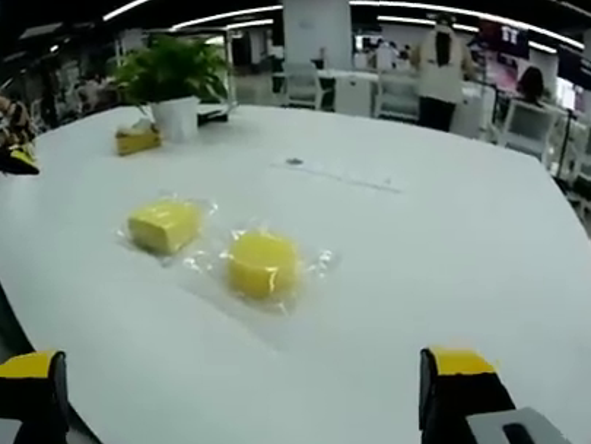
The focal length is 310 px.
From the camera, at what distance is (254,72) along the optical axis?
5.169m

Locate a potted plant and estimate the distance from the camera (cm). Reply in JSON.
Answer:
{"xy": [167, 72], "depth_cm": 73.3}

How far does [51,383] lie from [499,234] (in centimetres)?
54.9

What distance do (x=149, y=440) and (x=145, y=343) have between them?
104 mm

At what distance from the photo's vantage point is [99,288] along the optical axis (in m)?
0.317

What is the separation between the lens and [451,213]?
1.584ft

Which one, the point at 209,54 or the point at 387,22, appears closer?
the point at 209,54

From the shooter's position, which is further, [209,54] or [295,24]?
[295,24]

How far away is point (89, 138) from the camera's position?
102.7 cm

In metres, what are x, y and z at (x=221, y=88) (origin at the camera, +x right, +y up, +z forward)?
(-0.215, 0.408, 0.857)

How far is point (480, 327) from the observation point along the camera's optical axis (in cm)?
27.5

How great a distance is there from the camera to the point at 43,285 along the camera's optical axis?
0.305 metres

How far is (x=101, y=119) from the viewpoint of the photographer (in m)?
1.453

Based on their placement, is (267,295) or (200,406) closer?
(200,406)

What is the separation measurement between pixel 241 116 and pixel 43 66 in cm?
552.9

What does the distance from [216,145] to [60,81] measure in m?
5.655

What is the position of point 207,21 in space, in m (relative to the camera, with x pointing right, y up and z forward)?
(-1.488, 3.797, 4.751)

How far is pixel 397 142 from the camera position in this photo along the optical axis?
83.4 cm
